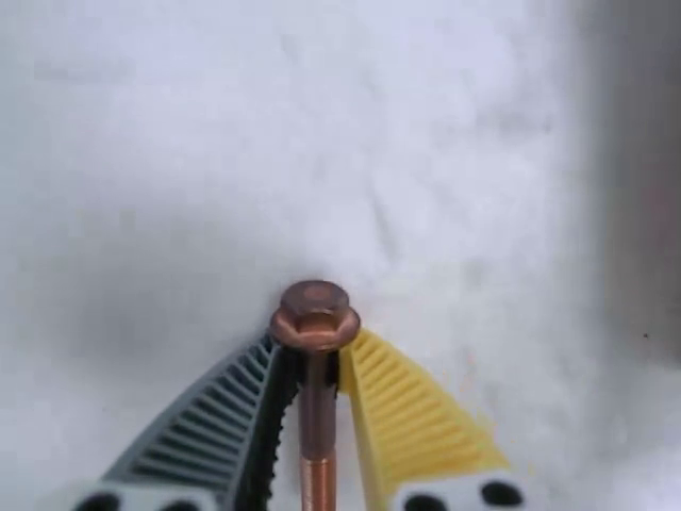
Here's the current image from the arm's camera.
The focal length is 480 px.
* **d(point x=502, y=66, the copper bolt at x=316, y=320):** 7cm
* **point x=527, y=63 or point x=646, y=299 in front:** point x=527, y=63
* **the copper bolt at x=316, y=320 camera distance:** 11cm
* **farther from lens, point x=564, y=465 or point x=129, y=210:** point x=564, y=465
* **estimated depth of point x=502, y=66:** 11cm
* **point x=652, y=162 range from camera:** 11cm
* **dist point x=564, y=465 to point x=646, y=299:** 6cm
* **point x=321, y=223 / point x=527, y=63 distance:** 6cm
